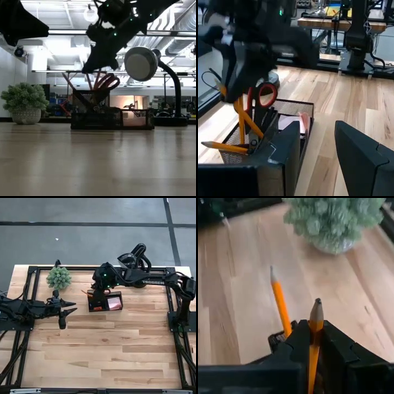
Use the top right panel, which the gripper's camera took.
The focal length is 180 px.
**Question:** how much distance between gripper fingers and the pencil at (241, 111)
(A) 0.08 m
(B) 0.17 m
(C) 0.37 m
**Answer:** B

